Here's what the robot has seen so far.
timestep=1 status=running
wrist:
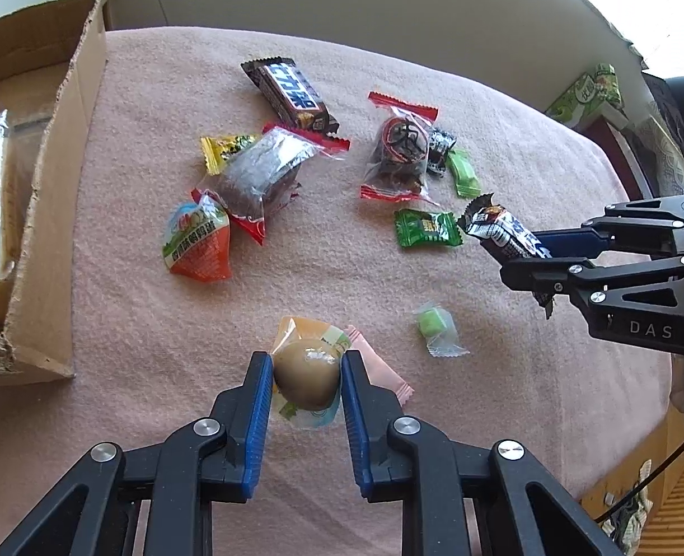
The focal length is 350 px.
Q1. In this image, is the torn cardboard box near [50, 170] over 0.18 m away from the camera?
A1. Nope.

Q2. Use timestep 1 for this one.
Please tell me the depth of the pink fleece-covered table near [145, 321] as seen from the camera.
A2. 0.139 m.

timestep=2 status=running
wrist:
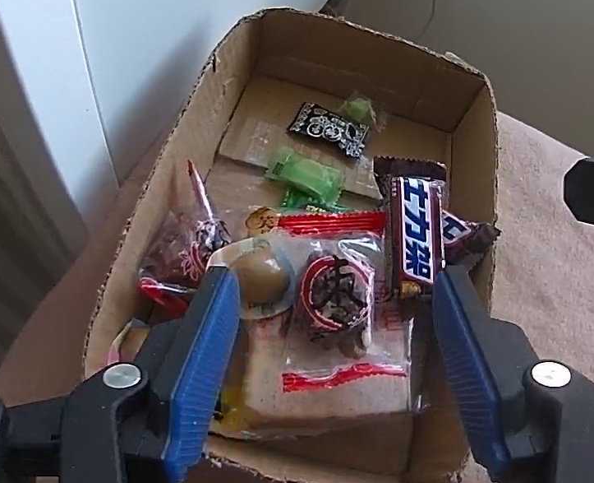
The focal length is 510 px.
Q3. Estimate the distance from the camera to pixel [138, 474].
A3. 0.071 m.

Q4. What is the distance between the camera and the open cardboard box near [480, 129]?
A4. 0.299 m.

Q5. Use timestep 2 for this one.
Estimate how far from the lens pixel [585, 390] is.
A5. 0.070 m.

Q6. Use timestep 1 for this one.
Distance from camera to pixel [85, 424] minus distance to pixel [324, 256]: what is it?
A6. -0.070 m.

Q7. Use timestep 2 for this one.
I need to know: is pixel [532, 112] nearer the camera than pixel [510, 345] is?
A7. Nope.

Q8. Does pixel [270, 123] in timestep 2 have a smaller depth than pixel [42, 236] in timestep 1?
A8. Nope.

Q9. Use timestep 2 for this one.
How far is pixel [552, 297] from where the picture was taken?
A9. 0.306 m.

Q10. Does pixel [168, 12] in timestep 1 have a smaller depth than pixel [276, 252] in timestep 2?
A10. Nope.

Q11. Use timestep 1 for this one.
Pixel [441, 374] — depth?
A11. 0.180 m.

